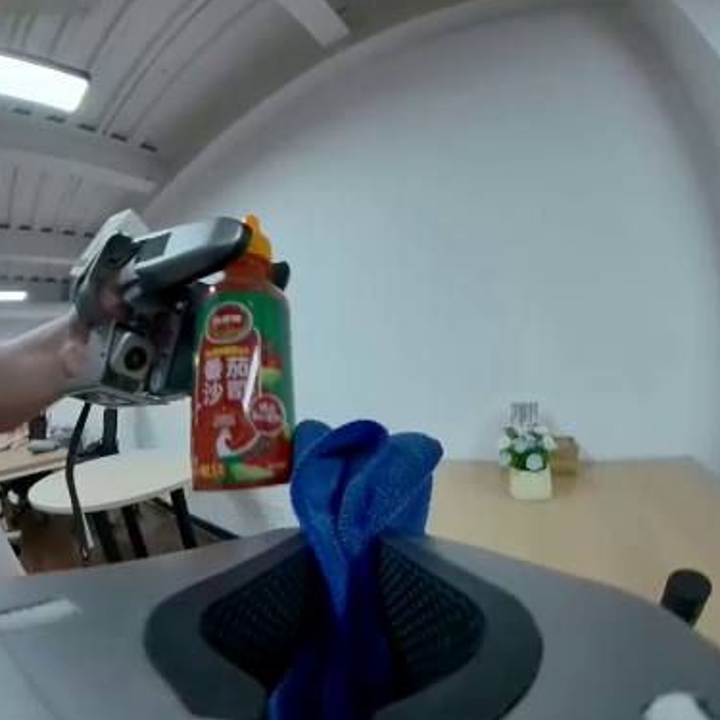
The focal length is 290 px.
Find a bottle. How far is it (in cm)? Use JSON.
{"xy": [244, 379], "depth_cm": 12.7}
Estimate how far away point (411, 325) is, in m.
1.012
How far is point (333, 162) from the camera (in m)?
1.099
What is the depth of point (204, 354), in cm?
13.1
